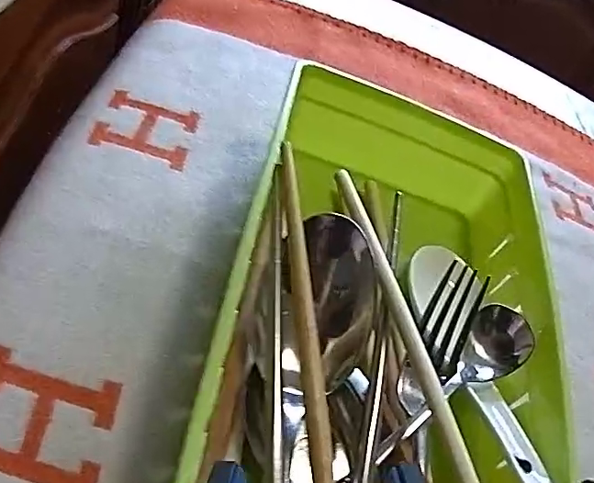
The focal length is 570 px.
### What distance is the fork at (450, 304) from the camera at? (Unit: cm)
20.7 cm

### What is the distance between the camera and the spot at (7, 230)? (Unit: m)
0.196 m

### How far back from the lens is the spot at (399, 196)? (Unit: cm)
27.2 cm

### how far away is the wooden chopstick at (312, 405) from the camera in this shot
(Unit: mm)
150 mm

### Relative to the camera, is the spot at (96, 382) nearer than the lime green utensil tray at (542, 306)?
Yes

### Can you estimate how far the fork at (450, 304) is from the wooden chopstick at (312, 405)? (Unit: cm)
8.1 cm

